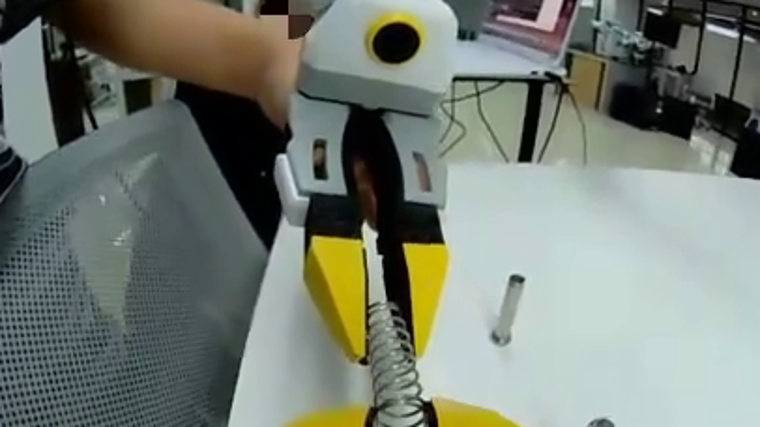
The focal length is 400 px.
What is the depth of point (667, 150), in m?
3.706
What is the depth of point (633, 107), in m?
4.364
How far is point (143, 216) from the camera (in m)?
0.246
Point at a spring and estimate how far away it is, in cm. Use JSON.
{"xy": [397, 388], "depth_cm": 12.4}
